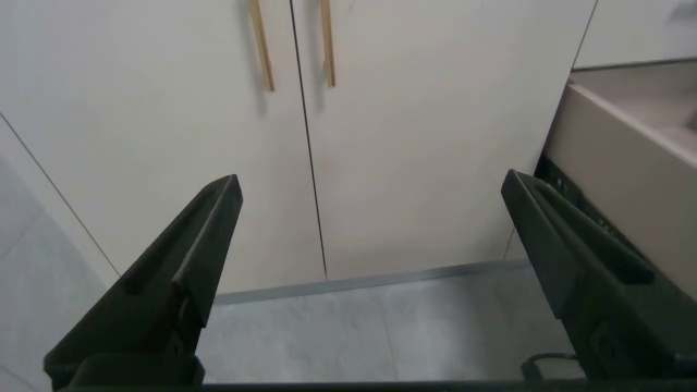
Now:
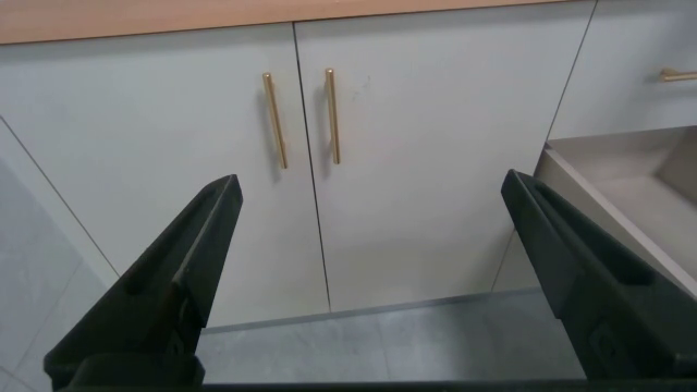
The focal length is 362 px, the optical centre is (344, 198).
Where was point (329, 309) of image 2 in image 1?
[325, 278]
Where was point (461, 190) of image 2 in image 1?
[472, 132]
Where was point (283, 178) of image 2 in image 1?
[271, 106]
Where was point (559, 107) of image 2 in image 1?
[586, 28]
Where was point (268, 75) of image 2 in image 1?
out of view
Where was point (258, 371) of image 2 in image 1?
[248, 346]
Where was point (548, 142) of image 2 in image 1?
[572, 77]
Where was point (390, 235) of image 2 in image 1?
[392, 187]
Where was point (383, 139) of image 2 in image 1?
[385, 63]
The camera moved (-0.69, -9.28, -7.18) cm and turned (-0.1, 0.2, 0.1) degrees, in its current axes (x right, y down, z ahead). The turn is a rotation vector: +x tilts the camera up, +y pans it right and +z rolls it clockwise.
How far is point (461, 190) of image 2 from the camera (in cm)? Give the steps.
In image 1: (472, 132)
Lens distortion: small
Without the rotation = (472, 132) rotated by (0.1, -0.2, -0.1) degrees = (471, 131)
Parallax in y = 131 − 190 = -59 px
Pixels from centre = 131 − 198 = -67 px
Depth = (focal length × move down − pixels from centre × move ahead) / parallax = (362 × (-9.28) − (-67) × (-7.18)) / (-59) = (-3359.36 − 481.06) / (-59) = -3840.42 / (-59) = 65.1 cm
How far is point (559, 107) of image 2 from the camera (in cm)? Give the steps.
In image 1: (586, 28)
Lens distortion: small
Without the rotation = (586, 28) rotated by (0.1, -0.2, -0.1) degrees = (584, 27)
Parallax in y = 27 − 107 = -80 px
Pixels from centre = 27 − 198 = -171 px
Depth = (focal length × move down − pixels from centre × move ahead) / parallax = (362 × (-9.28) − (-171) × (-7.18)) / (-80) = (-3359.36 − 1227.78) / (-80) = -4587.14 / (-80) = 57.3 cm
